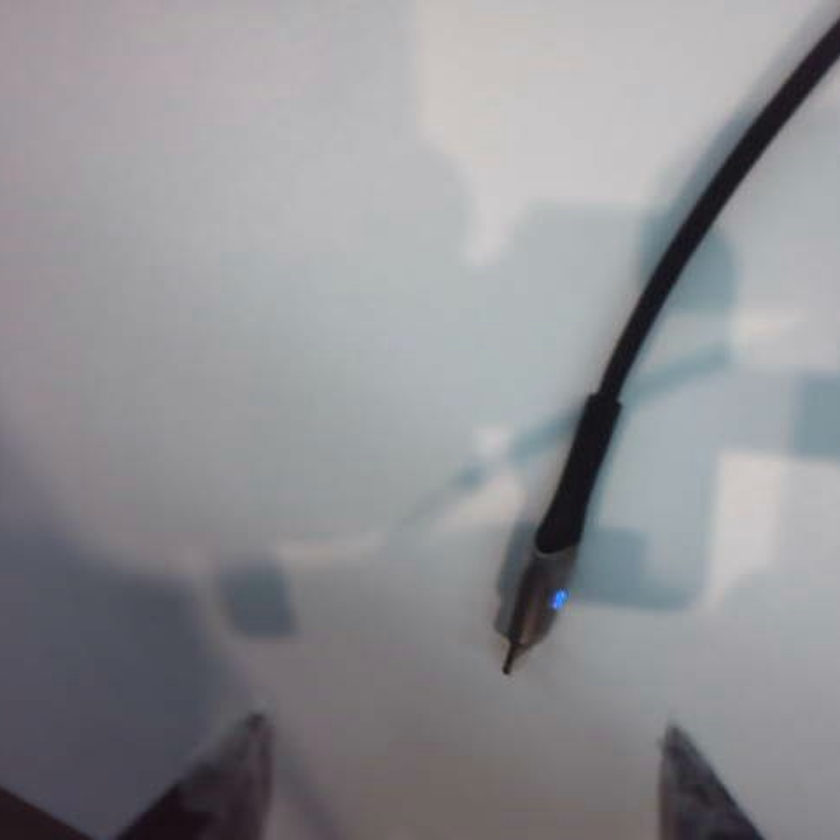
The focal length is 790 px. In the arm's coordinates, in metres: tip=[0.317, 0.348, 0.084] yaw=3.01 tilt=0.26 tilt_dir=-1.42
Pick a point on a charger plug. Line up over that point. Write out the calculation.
Charger plug: at (538, 604)
Spot straight below the gripper: (512, 553)
Error right in the picture: about 0.004 m
Error up in the picture: about -0.009 m
Picture right, in the arm's axes = (cos(yaw), sin(yaw)) = (cos(3.01), sin(3.01)) = (-0.991, 0.131)
Picture up, in the arm's axes = (-sin(yaw), cos(yaw)) = (-0.131, -0.991)
Move = error right * picture right + error up * picture up = 0.004 * (-0.991, 0.131) + (-0.009) * (-0.131, -0.991) = (-0.003, 0.009) m
Target = tip + move = (0.317, 0.348) + (-0.003, 0.009) = (0.314, 0.357) m
Length of the move = sqrt((-0.003)^2 + 0.009^2) = 0.009 m
Lined up before moving (within 0.02 m)? 0.009 < 0.02, so yes
